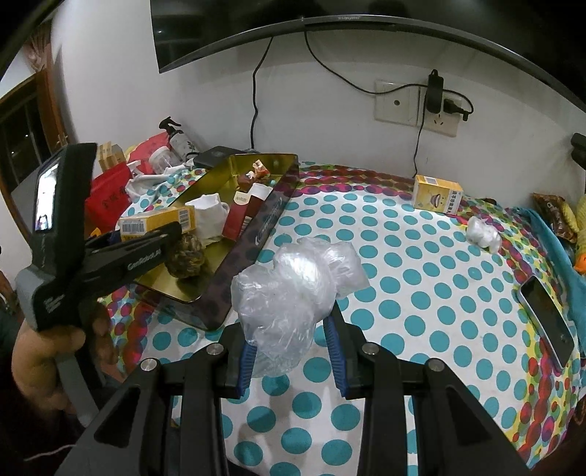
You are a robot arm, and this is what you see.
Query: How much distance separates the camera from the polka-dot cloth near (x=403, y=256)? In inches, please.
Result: 10.6
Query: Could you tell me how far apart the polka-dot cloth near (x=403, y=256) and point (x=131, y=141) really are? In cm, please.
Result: 111.9
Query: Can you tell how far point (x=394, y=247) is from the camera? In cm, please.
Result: 28.1
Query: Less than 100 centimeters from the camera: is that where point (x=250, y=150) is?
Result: Yes
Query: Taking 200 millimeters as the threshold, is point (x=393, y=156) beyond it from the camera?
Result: Yes
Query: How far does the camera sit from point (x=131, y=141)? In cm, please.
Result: 74.8
